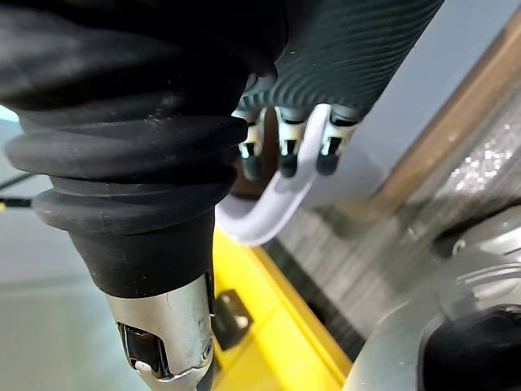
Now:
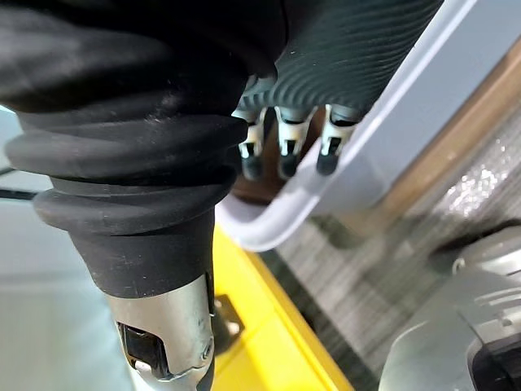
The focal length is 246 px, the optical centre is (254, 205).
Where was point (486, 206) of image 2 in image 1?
[491, 187]
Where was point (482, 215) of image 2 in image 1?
[487, 196]
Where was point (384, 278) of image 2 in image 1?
[390, 266]
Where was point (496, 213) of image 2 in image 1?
[502, 193]
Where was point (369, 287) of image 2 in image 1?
[375, 275]
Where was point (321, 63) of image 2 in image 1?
on the gripper
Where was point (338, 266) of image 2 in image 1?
[343, 256]
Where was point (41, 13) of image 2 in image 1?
on the gripper
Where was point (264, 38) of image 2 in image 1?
on the gripper
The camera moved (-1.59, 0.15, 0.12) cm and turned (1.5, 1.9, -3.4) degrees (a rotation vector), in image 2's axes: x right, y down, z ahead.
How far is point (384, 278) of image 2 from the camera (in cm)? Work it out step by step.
In image 1: (390, 266)
Lens distortion: small
Corrected for the turn = (390, 266) rotated by (-1.5, -1.9, 3.4) degrees = (376, 279)
Shift in x = 376 - 384 = -8 px, too small to triangulate
Depth: about 57.0 cm
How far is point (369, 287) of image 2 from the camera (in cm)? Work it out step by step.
In image 1: (375, 275)
Lens distortion: small
Corrected for the turn = (375, 275) rotated by (-1.5, -1.9, 3.4) degrees = (361, 288)
Shift in x = 361 - 369 = -8 px, too small to triangulate
Depth: about 59.2 cm
